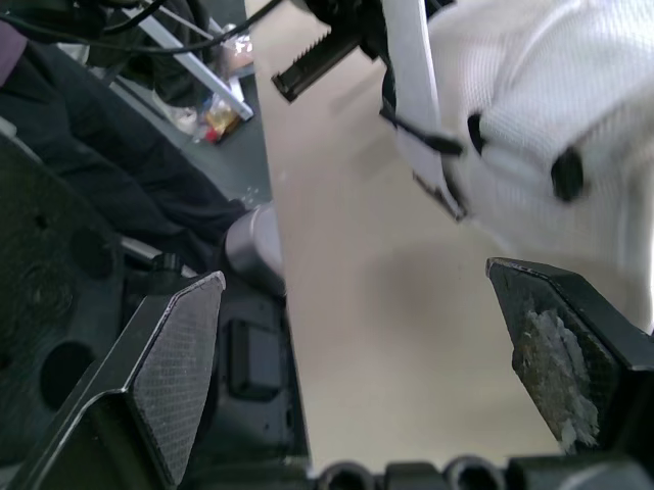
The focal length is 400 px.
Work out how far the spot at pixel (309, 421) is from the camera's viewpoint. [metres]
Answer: Its depth is about 0.157 m.
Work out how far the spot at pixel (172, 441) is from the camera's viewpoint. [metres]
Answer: Its depth is about 0.070 m.
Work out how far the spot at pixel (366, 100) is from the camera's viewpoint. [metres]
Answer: Its depth is about 0.205 m.
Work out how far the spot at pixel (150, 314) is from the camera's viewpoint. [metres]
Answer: Its depth is about 0.074 m.
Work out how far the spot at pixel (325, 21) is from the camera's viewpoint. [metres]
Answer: Its depth is about 0.177 m.
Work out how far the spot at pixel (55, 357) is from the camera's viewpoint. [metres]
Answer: Its depth is about 0.188 m.
